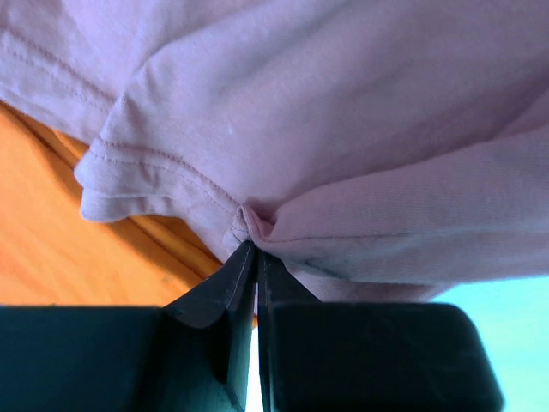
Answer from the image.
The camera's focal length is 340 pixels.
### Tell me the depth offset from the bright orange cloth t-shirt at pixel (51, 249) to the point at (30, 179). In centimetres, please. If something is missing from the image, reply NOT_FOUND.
-5.2

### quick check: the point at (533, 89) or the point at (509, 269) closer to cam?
point at (533, 89)

